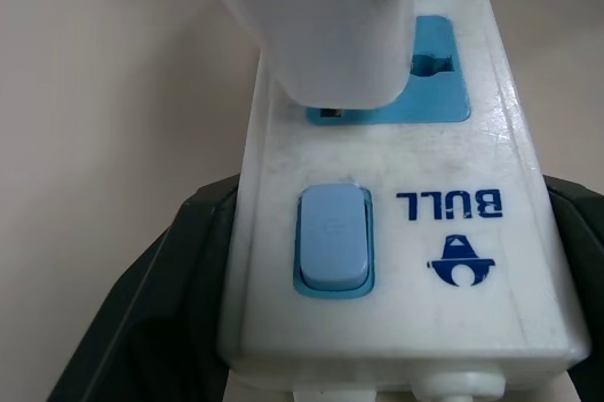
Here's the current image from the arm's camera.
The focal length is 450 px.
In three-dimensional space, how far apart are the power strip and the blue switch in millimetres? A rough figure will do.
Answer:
about 18 mm
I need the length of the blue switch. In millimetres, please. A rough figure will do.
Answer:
about 18 mm
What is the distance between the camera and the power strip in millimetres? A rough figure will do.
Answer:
about 79 mm
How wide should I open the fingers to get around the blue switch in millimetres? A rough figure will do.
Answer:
about 12 mm
